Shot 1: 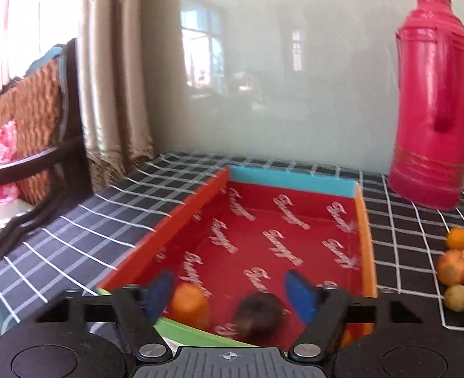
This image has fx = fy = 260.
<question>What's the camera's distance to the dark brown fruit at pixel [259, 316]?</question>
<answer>I'd estimate 15.5 centimetres.</answer>
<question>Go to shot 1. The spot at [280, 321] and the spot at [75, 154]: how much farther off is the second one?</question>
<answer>About 46.9 centimetres further away.</answer>
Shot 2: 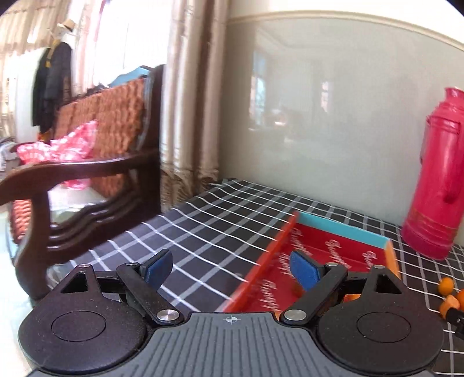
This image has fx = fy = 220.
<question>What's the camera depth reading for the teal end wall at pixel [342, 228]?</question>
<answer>About 30.3 centimetres.</answer>
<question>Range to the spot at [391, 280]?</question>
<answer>It's 7.2 centimetres away.</answer>
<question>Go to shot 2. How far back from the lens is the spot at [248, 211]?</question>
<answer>The camera is 45.4 centimetres from the spot at [248, 211].</answer>
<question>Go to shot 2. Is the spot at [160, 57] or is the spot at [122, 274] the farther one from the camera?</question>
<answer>The farther one is the spot at [160, 57].</answer>
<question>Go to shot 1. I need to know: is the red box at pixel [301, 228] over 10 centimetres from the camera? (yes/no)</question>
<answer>yes</answer>
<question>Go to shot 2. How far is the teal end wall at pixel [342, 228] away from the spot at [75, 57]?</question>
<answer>209.9 centimetres or so.</answer>
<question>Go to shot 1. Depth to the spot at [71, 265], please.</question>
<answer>Estimated at 24.3 centimetres.</answer>
